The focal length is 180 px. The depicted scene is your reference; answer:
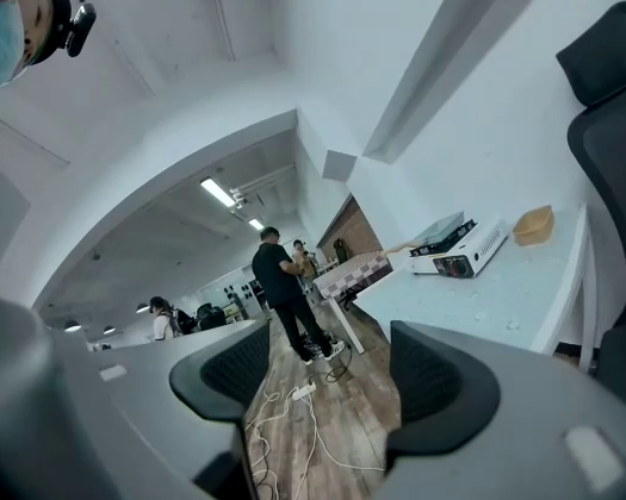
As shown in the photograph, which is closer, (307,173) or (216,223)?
(307,173)

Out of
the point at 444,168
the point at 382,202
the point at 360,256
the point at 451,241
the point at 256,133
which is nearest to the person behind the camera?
the point at 451,241

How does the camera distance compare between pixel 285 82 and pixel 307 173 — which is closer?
pixel 285 82

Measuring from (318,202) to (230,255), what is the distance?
298.3 centimetres

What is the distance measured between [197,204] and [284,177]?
1841 millimetres

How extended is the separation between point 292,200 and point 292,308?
375.2 cm

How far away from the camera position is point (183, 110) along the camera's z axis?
1063 millimetres

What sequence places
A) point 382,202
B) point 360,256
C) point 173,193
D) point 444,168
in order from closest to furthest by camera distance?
point 444,168, point 382,202, point 360,256, point 173,193

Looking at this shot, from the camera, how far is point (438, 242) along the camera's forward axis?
52.2 centimetres

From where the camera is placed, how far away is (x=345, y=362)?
1590 millimetres

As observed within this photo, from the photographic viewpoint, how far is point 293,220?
16.610 feet

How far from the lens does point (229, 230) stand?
4.652 metres

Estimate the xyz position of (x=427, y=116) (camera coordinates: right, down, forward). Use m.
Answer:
(0.529, -0.620, 0.609)

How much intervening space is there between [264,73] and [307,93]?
535 millimetres

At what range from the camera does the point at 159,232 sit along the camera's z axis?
3259 millimetres

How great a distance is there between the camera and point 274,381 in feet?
6.039

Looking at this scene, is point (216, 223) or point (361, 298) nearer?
point (361, 298)

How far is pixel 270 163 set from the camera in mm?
3213

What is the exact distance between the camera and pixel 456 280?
43.4 cm

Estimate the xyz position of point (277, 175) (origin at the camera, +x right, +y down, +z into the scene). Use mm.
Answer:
(-712, -1444, 3304)

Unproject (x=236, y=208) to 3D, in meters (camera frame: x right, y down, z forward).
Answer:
(-1.792, -0.939, 3.979)

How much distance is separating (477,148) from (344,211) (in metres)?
1.933

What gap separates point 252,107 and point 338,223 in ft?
7.015
